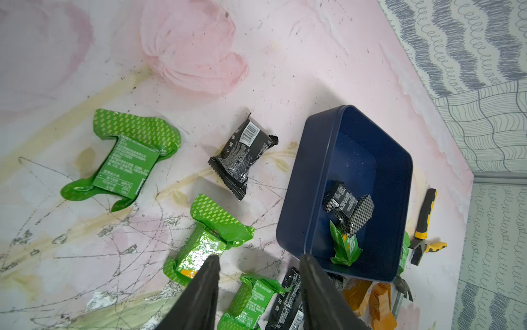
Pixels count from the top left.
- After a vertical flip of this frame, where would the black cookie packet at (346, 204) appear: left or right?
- right
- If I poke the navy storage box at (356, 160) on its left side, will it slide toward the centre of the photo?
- no
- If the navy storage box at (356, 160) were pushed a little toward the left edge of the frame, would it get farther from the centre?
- no
